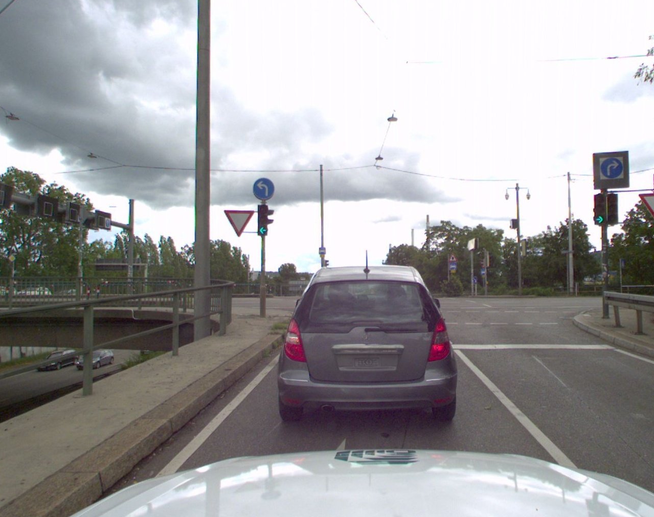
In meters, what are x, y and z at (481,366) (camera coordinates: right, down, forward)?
(2.41, 1.65, 7.48)

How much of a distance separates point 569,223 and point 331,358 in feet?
158

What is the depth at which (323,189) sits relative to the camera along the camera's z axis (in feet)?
150

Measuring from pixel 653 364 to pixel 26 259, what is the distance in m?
90.7

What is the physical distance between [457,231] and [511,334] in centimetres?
6277

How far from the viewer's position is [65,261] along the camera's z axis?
7891 cm

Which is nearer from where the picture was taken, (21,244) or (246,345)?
(246,345)

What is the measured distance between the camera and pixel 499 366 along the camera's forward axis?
731 centimetres

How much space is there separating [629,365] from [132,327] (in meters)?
15.1

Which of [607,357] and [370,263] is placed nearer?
[370,263]

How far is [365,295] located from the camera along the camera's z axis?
268 inches

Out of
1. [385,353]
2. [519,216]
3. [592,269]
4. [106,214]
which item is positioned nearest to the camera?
[385,353]

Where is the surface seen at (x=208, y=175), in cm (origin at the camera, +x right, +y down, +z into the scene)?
(-242, -170, 1057)

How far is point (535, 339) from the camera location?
1002 centimetres

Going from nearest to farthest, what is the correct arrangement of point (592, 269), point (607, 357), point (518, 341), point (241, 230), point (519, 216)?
point (607, 357)
point (518, 341)
point (241, 230)
point (519, 216)
point (592, 269)

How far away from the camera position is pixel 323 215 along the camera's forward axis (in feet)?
149

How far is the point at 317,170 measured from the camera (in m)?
45.5

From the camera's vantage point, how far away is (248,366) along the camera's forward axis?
7384mm

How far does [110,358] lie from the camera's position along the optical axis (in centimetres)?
4950

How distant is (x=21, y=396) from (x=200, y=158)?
108 feet

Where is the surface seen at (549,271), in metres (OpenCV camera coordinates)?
(22.60, 1.36, 48.20)

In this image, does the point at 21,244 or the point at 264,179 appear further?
the point at 21,244

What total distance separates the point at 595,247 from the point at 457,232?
25.1m
